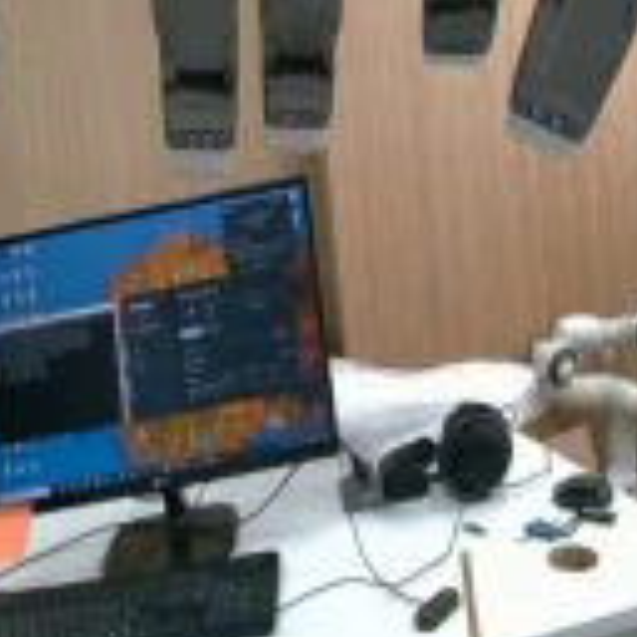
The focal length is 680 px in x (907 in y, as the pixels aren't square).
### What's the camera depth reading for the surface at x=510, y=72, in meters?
2.71

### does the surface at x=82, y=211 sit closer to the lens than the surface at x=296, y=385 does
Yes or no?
No

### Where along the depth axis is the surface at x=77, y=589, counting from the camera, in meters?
0.94

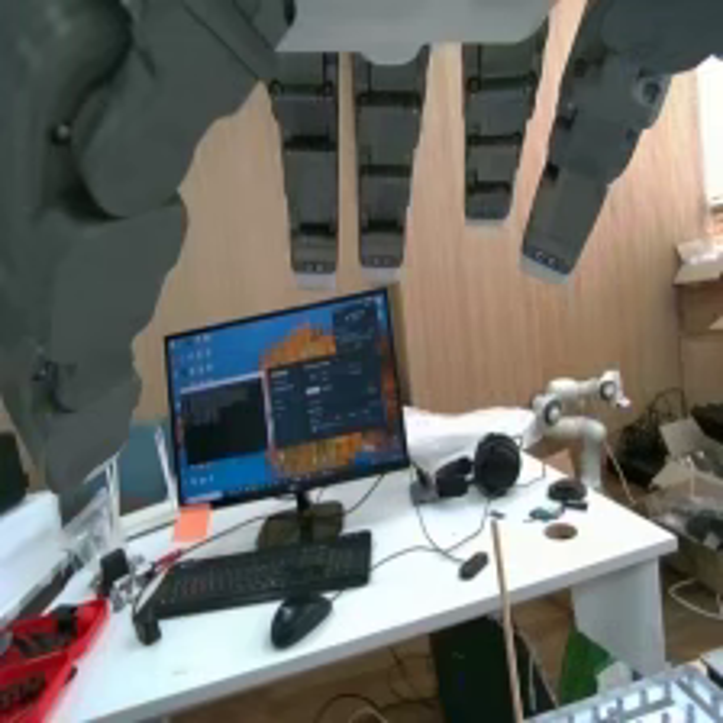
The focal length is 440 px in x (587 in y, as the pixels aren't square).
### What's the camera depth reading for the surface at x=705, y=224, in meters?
2.90

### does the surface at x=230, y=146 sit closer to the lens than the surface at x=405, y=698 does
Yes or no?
No

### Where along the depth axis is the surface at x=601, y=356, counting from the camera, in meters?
2.85

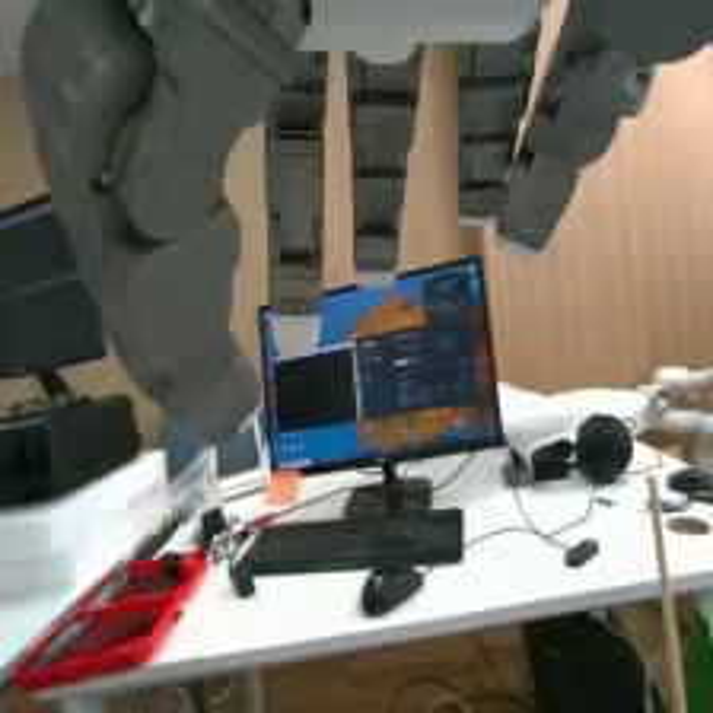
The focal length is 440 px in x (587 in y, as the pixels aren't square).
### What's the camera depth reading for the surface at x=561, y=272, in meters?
2.43

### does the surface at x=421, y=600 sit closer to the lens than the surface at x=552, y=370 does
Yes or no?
Yes

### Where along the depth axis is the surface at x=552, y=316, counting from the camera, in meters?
2.44

